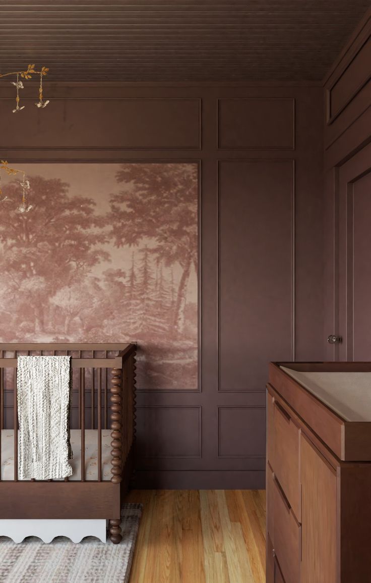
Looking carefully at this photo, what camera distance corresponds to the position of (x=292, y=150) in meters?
2.89

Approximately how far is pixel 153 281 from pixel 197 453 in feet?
3.79

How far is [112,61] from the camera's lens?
264 centimetres

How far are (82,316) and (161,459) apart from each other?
106 cm

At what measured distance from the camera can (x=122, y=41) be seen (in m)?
2.43

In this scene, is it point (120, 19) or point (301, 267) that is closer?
point (120, 19)

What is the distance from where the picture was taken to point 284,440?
1321 millimetres

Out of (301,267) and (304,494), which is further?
(301,267)

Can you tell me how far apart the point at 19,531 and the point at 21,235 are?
1.72 m

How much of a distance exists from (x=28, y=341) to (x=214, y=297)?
4.10 feet

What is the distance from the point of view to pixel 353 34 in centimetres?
230

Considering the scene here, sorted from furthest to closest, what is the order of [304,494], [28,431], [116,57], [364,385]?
[116,57], [28,431], [364,385], [304,494]

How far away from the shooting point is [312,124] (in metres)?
2.88

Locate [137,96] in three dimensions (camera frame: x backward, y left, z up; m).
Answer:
(-2.88, 0.31, 1.27)

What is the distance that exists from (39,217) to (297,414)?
228cm

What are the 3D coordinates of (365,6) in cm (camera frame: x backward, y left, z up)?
(-211, -86, 135)

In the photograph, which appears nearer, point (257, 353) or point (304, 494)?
point (304, 494)

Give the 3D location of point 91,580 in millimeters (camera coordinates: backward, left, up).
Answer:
(-1869, 395, -1220)

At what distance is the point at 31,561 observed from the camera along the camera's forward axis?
79.0 inches

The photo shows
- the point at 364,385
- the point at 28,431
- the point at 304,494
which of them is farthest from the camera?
the point at 28,431

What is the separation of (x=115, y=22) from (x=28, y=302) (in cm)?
171

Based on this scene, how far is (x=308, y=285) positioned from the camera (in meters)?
2.88

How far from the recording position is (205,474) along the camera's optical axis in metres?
2.88
